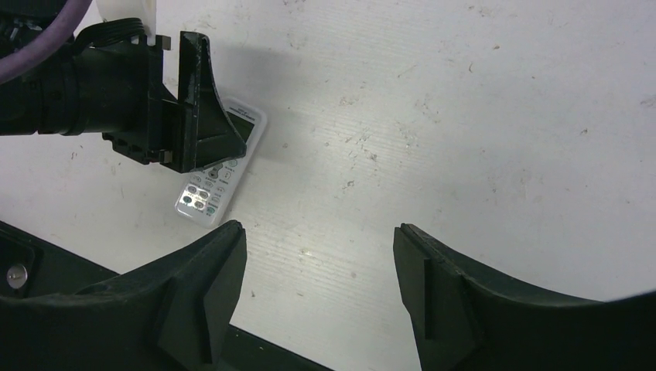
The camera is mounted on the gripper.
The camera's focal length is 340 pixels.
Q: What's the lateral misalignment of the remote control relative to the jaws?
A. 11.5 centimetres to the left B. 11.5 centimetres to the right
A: A
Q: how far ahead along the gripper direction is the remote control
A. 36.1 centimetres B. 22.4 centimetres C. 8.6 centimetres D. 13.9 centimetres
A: D
